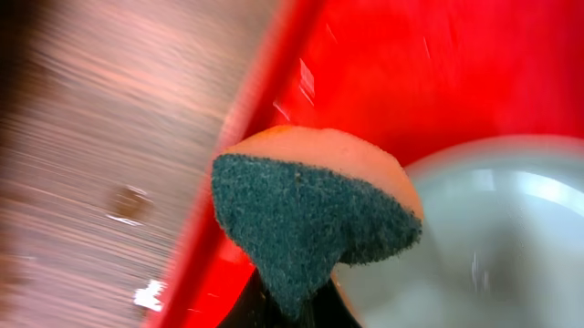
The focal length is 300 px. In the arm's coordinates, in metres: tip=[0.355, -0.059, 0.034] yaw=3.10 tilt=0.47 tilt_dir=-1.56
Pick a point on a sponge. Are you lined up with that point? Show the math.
Sponge: at (311, 218)
Spot straight below the gripper: (289, 269)
Gap right in the image ≈ 0.006 m
Gap up in the image ≈ 0.021 m
Image right, in the arm's axes = (cos(yaw), sin(yaw)) = (cos(3.10), sin(3.10)) = (-0.999, 0.042)
Image up, in the arm's axes = (-sin(yaw), cos(yaw)) = (-0.042, -0.999)
Move = gap right × image right + gap up × image up = 0.006 × (-0.999, 0.042) + 0.021 × (-0.042, -0.999) = (-0.007, -0.021) m
Goal = tip + move = (0.355, -0.059) + (-0.007, -0.021) = (0.348, -0.080) m
Distance to move = √((-0.007)² + (-0.021)²) = 0.022 m
Lined up (within 0.02 m)? 0.022 ≥ 0.02, so no
